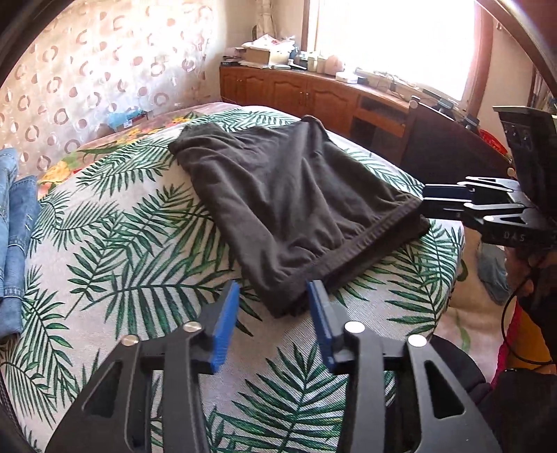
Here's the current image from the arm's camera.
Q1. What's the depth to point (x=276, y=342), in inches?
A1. Its depth is about 4.8in.

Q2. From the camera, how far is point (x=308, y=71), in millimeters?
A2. Roughly 1276mm from the viewpoint.

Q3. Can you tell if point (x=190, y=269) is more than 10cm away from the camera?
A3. yes

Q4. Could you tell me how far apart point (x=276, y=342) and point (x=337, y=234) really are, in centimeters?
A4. Estimated: 9.1cm.

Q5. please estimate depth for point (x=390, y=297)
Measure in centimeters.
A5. Depth: 14.6cm.

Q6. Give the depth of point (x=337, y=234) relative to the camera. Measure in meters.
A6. It's 0.162m away.

